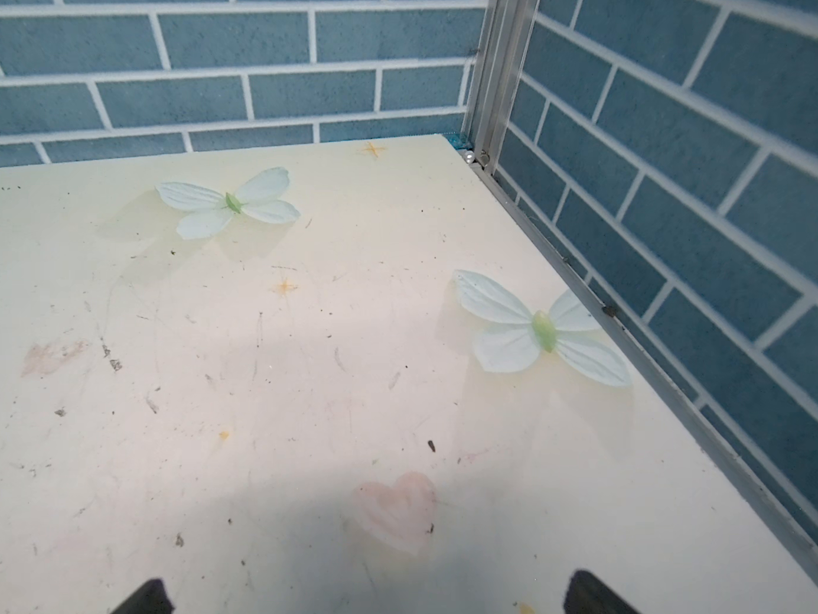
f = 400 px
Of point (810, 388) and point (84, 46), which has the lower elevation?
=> point (810, 388)
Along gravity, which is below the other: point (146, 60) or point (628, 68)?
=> point (146, 60)
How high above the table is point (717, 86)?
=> 98 mm
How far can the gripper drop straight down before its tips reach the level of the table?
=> 63 mm
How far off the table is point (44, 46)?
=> 67 mm
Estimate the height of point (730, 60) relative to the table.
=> 109 mm
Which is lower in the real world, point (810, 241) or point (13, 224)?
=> point (13, 224)
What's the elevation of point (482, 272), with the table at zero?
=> 0 mm
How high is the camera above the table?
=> 167 mm
